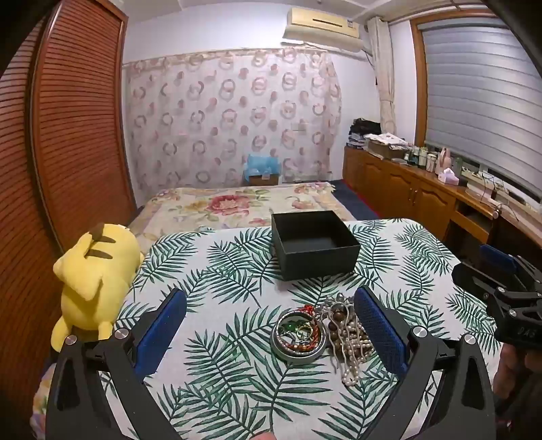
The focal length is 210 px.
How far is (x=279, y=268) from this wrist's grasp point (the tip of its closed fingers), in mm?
224

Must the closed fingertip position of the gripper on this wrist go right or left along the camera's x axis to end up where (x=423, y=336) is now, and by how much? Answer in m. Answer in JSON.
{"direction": "right", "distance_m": 0.058}

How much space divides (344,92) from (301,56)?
627 millimetres

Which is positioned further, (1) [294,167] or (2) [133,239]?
(1) [294,167]

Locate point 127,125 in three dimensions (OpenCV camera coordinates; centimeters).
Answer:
(-150.8, -110.9, 160.8)

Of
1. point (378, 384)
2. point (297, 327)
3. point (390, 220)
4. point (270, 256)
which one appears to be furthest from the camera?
point (390, 220)

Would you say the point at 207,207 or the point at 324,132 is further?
the point at 324,132

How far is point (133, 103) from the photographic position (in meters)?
1.508

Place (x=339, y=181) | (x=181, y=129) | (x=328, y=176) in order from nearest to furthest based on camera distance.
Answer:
1. (x=339, y=181)
2. (x=181, y=129)
3. (x=328, y=176)

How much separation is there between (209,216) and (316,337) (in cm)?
100.7

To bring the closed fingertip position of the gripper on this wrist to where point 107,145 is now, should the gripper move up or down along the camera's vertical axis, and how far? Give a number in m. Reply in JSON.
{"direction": "up", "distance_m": 0.504}

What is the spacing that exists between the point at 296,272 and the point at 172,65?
2293 millimetres

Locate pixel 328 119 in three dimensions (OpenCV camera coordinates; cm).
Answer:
(62.9, -120.4, 197.7)

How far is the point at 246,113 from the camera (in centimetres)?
186.4

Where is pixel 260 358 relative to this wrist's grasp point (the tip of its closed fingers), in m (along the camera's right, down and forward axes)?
(-0.012, 0.116, 0.082)

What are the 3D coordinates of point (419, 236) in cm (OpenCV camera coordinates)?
(37.2, 1.5, 42.8)

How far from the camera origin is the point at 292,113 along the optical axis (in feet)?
6.313

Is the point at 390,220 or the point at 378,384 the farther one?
the point at 390,220

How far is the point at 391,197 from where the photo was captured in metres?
1.577

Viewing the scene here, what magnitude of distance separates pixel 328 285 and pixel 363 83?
252.6cm

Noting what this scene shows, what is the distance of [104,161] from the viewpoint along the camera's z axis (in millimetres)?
811

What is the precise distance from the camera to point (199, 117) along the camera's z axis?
1.785 metres

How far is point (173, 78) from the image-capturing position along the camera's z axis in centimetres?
150.4

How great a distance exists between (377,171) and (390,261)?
5.460 feet

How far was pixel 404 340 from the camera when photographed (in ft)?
0.192

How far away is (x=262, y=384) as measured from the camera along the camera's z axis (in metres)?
0.183

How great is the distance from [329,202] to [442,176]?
0.895 meters
